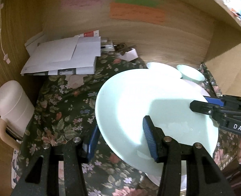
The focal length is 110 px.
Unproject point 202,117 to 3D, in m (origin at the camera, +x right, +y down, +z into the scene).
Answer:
(0.131, 0.034, 0.133)

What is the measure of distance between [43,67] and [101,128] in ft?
0.677

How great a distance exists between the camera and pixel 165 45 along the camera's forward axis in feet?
1.267

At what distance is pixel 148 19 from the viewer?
304mm

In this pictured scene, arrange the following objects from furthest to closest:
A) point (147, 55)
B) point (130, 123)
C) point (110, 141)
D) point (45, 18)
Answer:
point (147, 55) → point (45, 18) → point (130, 123) → point (110, 141)

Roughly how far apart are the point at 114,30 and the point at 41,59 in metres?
0.261

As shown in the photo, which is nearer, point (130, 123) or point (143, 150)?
point (143, 150)

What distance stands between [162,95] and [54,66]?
22.1 cm

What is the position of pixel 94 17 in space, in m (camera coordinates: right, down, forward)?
(-0.090, -0.269, 0.282)

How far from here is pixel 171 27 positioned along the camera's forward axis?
1.067 feet

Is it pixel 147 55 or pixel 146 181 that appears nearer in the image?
pixel 146 181

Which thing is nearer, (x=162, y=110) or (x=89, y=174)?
(x=162, y=110)

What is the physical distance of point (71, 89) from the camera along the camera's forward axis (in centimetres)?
28.7

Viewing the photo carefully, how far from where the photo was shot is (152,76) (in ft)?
0.560

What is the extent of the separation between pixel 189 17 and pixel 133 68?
0.346m

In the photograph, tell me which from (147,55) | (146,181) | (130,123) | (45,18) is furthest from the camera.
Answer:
(147,55)

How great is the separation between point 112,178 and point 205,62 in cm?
65.7

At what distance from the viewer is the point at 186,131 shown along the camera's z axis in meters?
0.124

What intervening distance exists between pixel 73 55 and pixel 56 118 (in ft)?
0.551

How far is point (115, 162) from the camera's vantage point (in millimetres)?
187

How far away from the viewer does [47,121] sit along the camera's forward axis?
0.229m

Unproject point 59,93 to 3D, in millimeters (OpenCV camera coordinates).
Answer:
(-179, -12, 281)

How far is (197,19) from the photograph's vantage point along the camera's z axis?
279 millimetres
